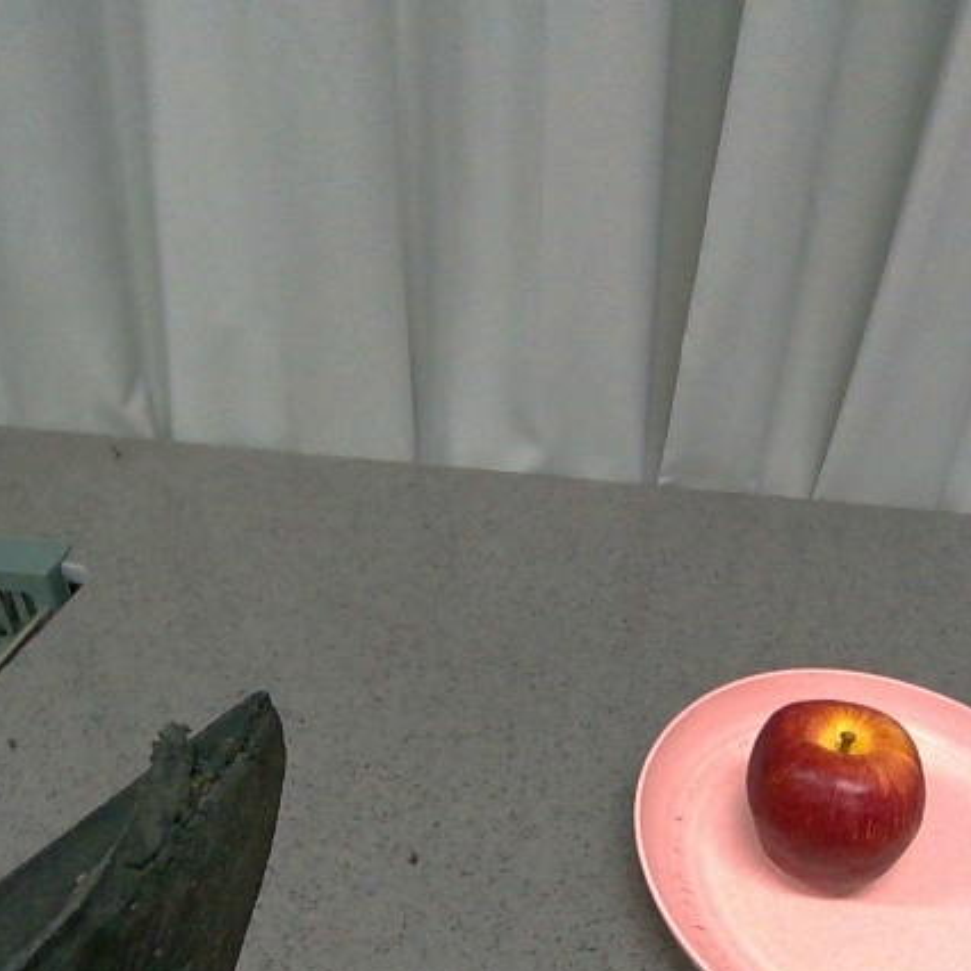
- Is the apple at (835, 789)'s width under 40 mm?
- no
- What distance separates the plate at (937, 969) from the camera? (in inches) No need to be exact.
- 15 in
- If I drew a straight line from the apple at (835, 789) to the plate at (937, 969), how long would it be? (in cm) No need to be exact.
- 9 cm
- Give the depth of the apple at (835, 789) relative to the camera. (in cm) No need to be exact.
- 38 cm
